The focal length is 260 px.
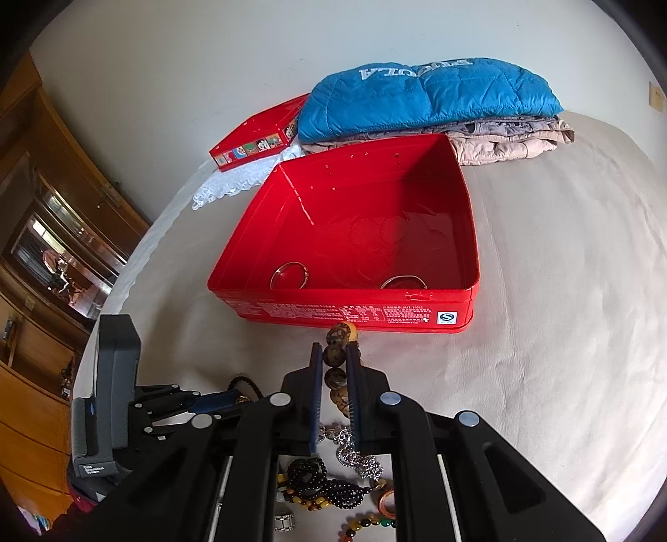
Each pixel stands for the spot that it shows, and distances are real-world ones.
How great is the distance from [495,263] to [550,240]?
8.3cm

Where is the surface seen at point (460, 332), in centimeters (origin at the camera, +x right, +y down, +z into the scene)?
(10.8, 4.1, 19.8)

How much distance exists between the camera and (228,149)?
1.706 ft

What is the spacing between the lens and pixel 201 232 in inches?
18.48

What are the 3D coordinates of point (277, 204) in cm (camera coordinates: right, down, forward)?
(-8.2, -11.7, 35.9)

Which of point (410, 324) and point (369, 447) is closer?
point (369, 447)

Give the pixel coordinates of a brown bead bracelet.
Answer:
(338, 367)

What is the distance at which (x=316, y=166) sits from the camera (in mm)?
349

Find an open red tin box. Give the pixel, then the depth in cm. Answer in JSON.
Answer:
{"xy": [354, 300], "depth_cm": 18.7}

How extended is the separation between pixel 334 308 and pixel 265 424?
14.3cm

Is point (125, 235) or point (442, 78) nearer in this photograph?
point (442, 78)

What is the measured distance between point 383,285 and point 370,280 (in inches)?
0.64

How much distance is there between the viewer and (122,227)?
1238 millimetres

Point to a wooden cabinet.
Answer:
(50, 234)

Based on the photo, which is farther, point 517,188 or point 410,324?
point 517,188

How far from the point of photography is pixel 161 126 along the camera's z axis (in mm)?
724

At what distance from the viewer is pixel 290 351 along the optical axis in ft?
0.811

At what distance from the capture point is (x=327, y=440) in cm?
18.6

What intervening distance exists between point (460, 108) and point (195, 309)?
19.50 inches

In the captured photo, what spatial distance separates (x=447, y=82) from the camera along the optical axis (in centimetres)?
27.4
